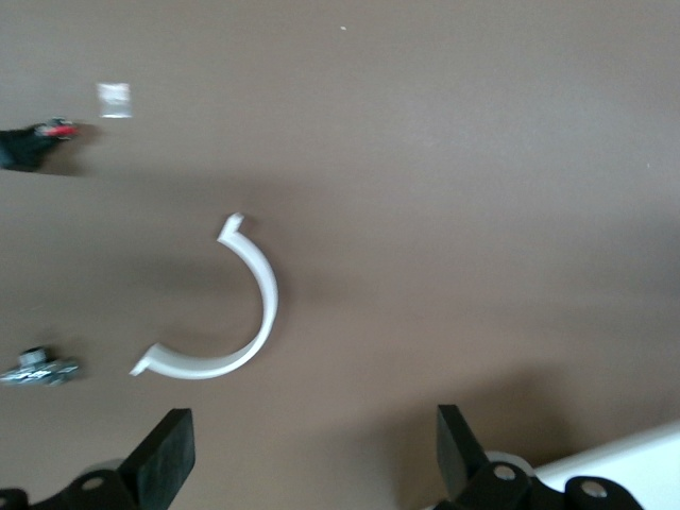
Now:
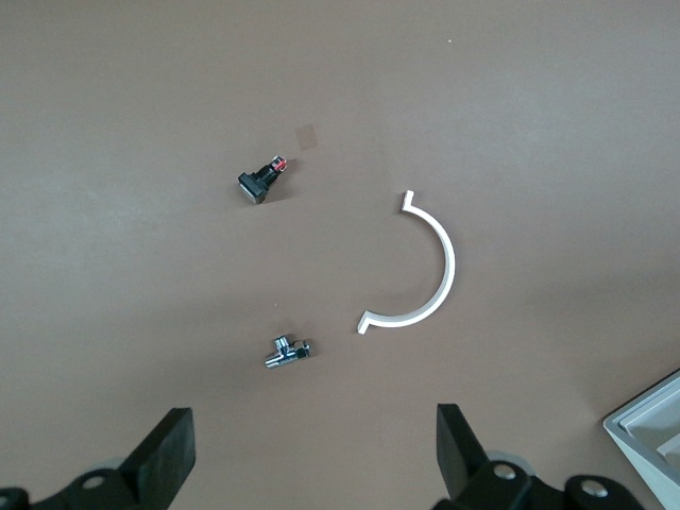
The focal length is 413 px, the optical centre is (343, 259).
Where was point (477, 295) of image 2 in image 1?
[297, 359]
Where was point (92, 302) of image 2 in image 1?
out of view
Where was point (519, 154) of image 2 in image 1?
[392, 207]
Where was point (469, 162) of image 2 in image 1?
[327, 198]
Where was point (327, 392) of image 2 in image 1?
[91, 422]
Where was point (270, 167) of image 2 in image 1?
[38, 130]
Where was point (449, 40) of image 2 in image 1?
[343, 28]
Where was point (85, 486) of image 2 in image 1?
on the gripper
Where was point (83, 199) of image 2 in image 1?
out of view
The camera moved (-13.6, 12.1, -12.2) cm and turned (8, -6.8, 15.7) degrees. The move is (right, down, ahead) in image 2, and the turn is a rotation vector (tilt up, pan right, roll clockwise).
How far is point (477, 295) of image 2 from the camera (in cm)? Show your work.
In image 1: (297, 359)
Lens distortion: small
Corrected for the turn = (297, 359) rotated by (-8, 6.8, -15.7) degrees = (383, 424)
Shift in y = 424 − 295 = 129 px
Pixels from centre = 424 − 259 = 165 px
Depth = (focal length × move down − pixels from centre × move ahead) / shift = (413 × 12.1 − 165 × (-12.2)) / 129 = (4997.3 − (-2013)) / 129 = 7010.3 / 129 = 54.3 cm
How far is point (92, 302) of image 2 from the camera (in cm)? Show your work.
In image 1: out of view, so can't triangulate
Depth by eye ≈ 55.7 cm
